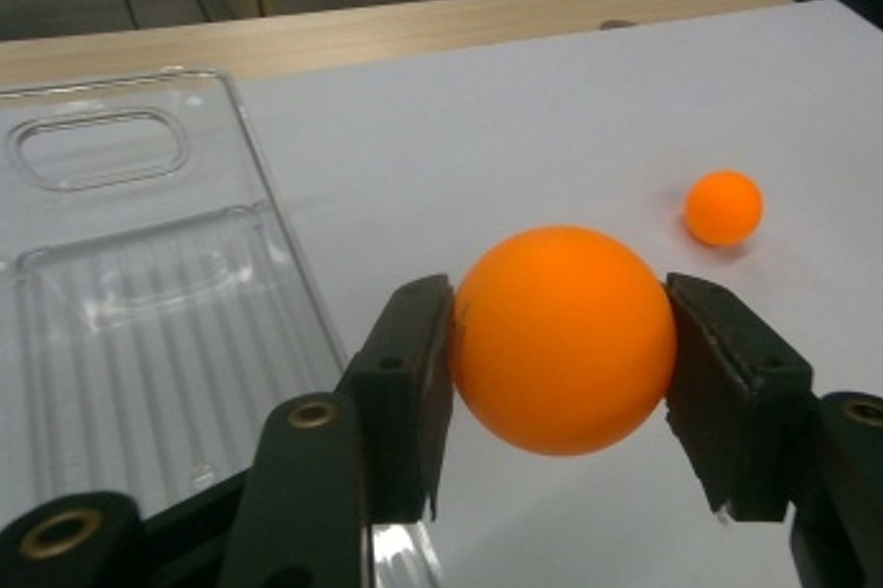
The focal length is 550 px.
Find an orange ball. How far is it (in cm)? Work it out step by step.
Pixel: (723, 204)
Opposite edges: (685, 208), (762, 208)
Apparent size = 762 - 685 = 77 px
Physical size ≈ 3.8 cm
Depth = focal length × physical size / apparent size = 550 × 3.8 / 77 = 27.1 cm
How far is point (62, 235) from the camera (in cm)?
23.2
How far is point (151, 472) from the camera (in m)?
0.186
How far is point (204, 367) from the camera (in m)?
0.211
